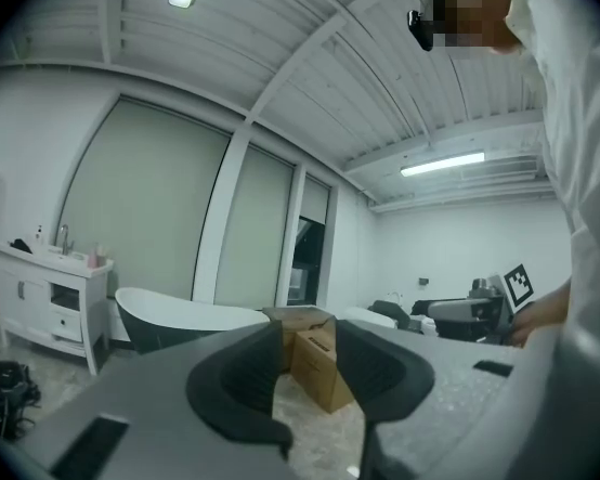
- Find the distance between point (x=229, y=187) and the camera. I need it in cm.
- 178 cm
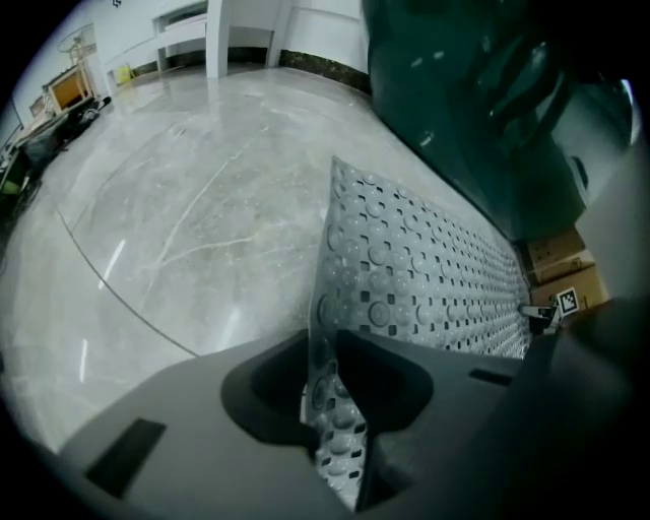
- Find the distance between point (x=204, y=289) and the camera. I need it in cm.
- 9 cm
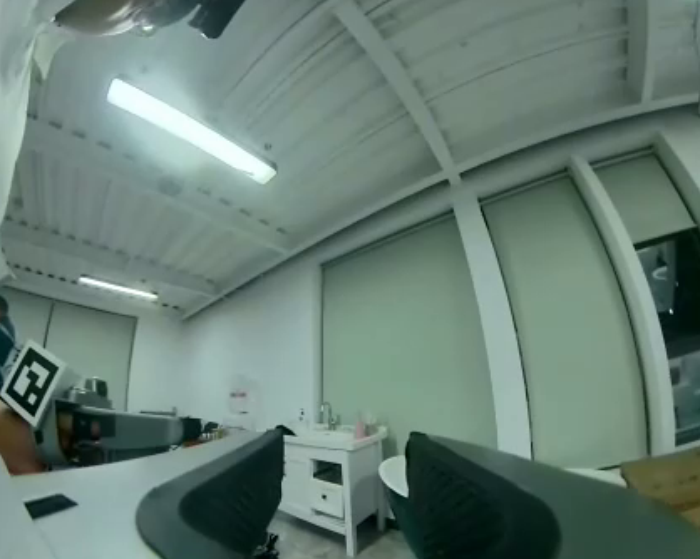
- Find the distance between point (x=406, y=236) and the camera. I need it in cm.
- 255 cm
